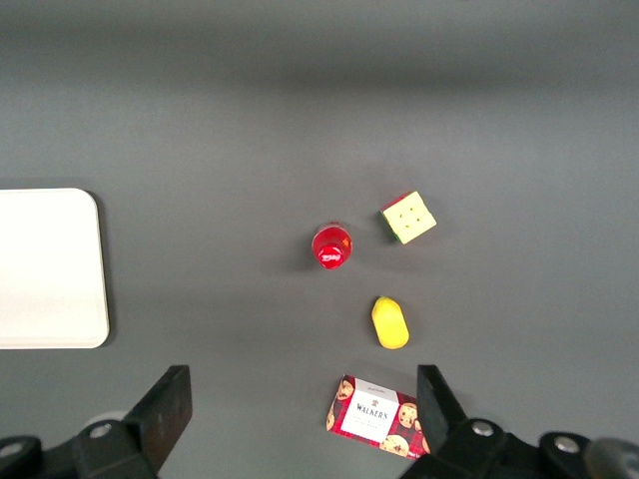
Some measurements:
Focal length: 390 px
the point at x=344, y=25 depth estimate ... 574mm
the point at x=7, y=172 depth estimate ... 617mm
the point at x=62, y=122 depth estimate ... 604mm
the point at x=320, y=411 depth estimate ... 654mm
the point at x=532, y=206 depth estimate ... 599mm
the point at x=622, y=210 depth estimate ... 596mm
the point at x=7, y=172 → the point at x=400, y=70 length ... 647mm
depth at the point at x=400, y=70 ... 580mm
